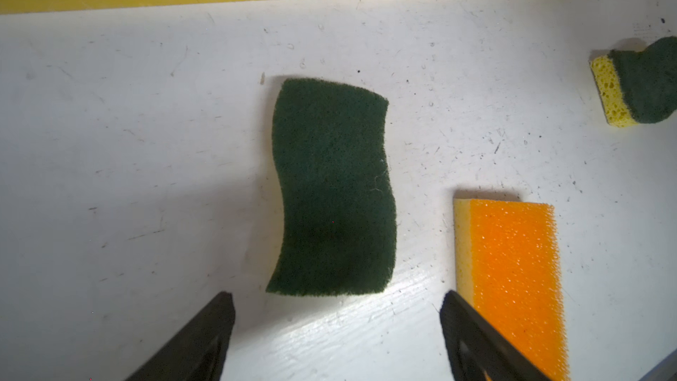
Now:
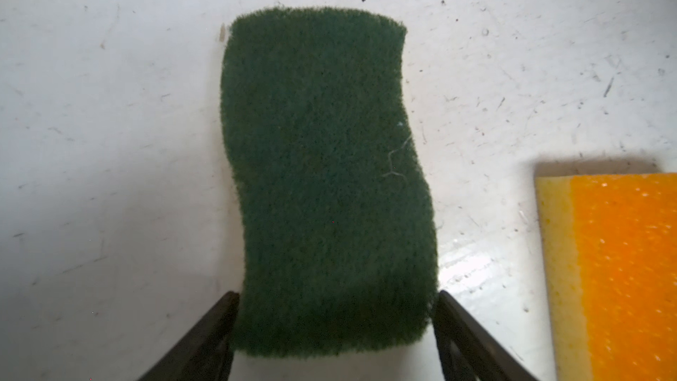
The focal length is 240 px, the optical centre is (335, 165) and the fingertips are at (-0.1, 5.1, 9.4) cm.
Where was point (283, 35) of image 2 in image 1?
[317, 97]
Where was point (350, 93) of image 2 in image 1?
[355, 138]
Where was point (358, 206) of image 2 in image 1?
[355, 207]
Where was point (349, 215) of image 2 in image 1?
[349, 211]
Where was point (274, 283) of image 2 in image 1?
[302, 249]
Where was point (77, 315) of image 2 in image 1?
[137, 272]
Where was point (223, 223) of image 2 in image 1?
[254, 211]
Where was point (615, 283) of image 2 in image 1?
[488, 261]
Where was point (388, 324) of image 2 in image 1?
[366, 279]
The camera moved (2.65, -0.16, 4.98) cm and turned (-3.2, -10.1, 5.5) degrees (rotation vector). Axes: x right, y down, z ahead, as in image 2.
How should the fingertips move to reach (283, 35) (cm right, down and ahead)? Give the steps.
In image 1: (317, 97)
Lens distortion: small
With the camera's turn undone = (317, 97) rotated by (3.2, 10.1, -5.5) degrees = (352, 82)
Disparity in x = 352 - 283 = 69 px
Pixels from centre = 352 - 335 = 17 px
Depth = (focal length · move right - pixels from centre · move ahead) / disparity = (240 · 2.65 - 17 · 4.98) / 69 = (636 - 84.66) / 69 = 551.34 / 69 = 8.0 cm
Right of the camera ≈ -1.7 cm
Down from the camera ≈ -4.0 cm
Offset = (right, down, depth) - fingertips = (-1.7, -4.0, 8.0) - (-0.1, 5.1, 9.4) = (-1.6, -9.1, -1.4) cm
Between the fingers? no
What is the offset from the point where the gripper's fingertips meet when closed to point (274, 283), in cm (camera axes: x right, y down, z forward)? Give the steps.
In image 1: (302, 249)
Lens distortion: small
With the camera's turn undone = (302, 249) rotated by (3.2, 10.1, -5.5) degrees = (352, 234)
Disparity in x = 352 - 274 = 78 px
Pixels from centre = 352 - 335 = 17 px
Depth = (focal length · move right - pixels from centre · move ahead) / disparity = (240 · 2.65 - 17 · 4.98) / 78 = (636 - 84.66) / 78 = 551.34 / 78 = 7.1 cm
Right of the camera ≈ -1.8 cm
Down from the camera ≈ 3.3 cm
Offset = (right, down, depth) - fingertips = (-1.8, 3.3, 7.1) - (-0.1, 5.1, 9.4) = (-1.7, -1.8, -2.3) cm
Between the fingers? no
